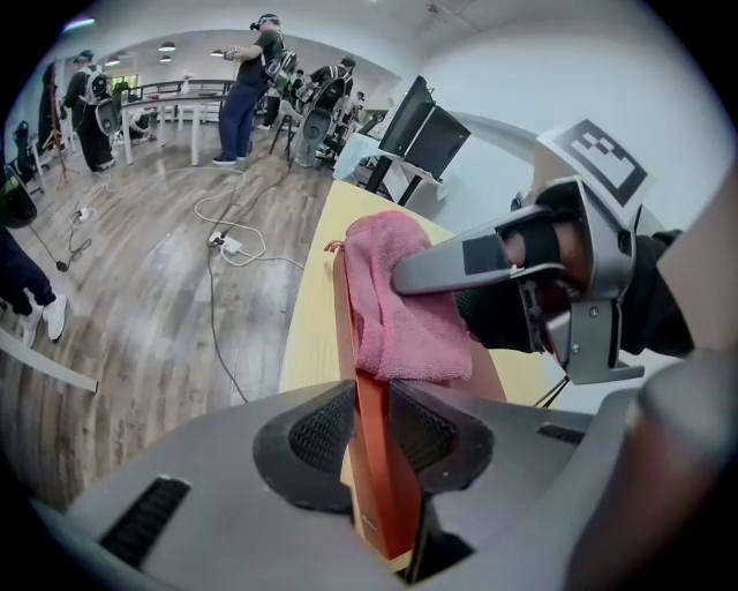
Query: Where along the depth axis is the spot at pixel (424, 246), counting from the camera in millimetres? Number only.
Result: 127
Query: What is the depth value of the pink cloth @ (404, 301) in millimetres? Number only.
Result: 116
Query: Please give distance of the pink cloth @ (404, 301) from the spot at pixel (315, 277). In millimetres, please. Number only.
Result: 104
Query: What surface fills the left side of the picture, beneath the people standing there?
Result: A wood-look floor
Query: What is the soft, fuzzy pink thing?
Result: It looks like a pink cloth or small towel.
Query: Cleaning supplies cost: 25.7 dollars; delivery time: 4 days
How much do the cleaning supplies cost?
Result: 25.7 dollars
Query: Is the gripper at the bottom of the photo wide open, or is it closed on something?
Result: It is closed on a reddish-orange object held between its jaws.
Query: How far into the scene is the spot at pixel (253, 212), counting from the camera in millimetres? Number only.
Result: 1170
